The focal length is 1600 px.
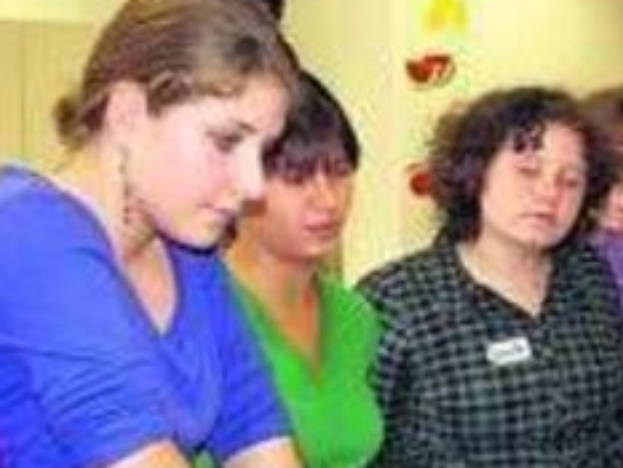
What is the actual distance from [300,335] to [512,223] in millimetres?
362

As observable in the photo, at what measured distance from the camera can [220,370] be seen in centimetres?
165

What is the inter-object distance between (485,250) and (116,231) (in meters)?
0.79

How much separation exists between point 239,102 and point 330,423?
578mm

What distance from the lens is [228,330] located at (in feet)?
5.49

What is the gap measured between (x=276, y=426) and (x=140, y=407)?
329 mm

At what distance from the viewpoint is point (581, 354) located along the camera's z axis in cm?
214

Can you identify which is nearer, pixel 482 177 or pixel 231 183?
pixel 231 183

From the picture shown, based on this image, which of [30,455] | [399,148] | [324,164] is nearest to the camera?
[30,455]

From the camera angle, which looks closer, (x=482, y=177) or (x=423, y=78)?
(x=482, y=177)

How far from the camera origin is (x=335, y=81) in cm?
537

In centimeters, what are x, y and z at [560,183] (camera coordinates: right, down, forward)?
(34, -7, 218)

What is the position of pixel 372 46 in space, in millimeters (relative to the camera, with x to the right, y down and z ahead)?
(182, -547, 4743)

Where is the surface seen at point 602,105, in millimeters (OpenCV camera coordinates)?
(552, -244, 3024)

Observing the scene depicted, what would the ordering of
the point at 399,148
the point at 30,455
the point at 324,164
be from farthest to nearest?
the point at 399,148, the point at 324,164, the point at 30,455

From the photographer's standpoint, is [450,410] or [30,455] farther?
[450,410]

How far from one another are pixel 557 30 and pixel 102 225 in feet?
17.6

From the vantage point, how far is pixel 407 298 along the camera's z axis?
2126mm

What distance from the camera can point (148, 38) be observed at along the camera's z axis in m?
1.48

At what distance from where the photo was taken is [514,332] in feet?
6.87

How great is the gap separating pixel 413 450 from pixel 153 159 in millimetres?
756

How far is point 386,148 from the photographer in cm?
476

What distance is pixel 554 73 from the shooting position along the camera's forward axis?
6632 mm
